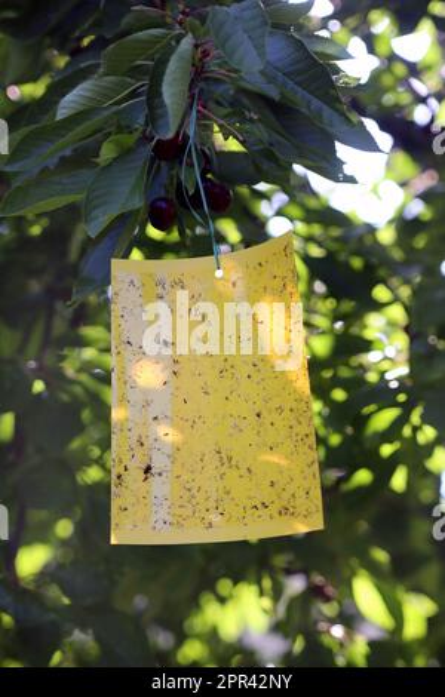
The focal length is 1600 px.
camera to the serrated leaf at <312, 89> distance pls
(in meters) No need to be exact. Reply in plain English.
The camera sees the serrated leaf at <312, 89> at a depth of 1.3 m.
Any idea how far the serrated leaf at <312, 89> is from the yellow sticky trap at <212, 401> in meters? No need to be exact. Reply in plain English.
The 3D distance between the serrated leaf at <312, 89> and the yellow sticky trap at <212, 401> comes to 0.3 m.
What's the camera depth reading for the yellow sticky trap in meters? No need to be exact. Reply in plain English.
The yellow sticky trap has a depth from the camera of 1.3 m.
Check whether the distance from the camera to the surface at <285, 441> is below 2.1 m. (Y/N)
Y
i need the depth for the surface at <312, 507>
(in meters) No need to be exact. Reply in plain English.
The depth of the surface at <312, 507> is 1.3 m.
